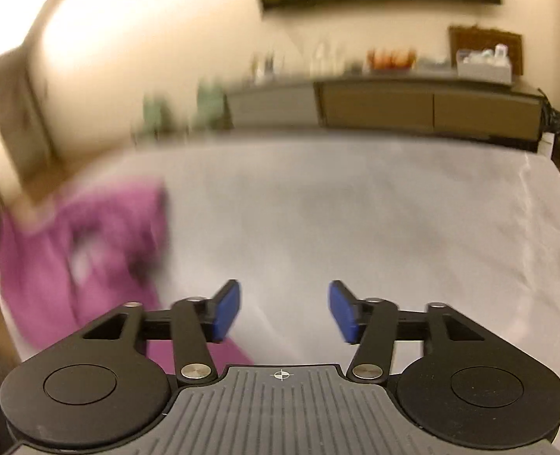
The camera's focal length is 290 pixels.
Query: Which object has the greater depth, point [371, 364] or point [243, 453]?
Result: Between point [371, 364] and point [243, 453], the greater distance from the camera belongs to point [371, 364].
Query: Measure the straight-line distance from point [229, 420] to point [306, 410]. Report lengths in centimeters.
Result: Measured in 3D, the distance from point [229, 420] to point [306, 410] is 1.6 cm.
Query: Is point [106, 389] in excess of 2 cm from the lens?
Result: Yep.
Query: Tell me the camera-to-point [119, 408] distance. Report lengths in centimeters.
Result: The camera is separated from point [119, 408] by 4.5 cm.
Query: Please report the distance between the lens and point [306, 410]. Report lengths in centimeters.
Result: Measured from the camera, point [306, 410] is 5.0 cm away.
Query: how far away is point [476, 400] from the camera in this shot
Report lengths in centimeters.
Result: Along the camera's viewing axis, point [476, 400] is 4.4 cm out.
